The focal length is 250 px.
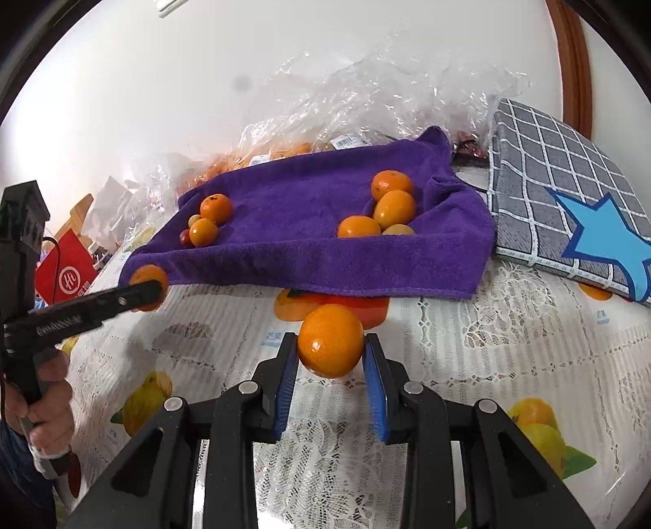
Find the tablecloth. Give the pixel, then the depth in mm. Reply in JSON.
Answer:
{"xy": [468, 345], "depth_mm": 126}

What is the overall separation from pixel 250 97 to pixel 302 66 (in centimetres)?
12.9

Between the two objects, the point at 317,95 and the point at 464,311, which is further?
the point at 317,95

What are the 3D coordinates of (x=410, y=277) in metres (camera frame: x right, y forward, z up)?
(0.049, 0.146, -0.001)

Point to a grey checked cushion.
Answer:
(542,159)

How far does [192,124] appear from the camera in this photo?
0.448m

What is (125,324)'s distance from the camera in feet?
0.675

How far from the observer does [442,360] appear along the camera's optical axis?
0.125m

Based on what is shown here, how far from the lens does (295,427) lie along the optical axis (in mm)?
115

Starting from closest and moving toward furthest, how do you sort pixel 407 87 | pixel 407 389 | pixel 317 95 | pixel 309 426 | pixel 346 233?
1. pixel 407 389
2. pixel 309 426
3. pixel 346 233
4. pixel 407 87
5. pixel 317 95

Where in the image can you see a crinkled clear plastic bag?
[366,94]

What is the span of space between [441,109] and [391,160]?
0.106 m

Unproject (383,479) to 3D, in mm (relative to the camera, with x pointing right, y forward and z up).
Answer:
(25, 86, -95)

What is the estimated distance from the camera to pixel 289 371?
9.0cm

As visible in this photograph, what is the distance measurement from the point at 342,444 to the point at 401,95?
414 mm

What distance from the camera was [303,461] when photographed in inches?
3.94

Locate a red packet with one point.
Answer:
(67, 276)

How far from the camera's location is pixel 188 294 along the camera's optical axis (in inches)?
8.53

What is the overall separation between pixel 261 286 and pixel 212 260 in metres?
0.048

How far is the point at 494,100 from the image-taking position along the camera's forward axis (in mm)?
209
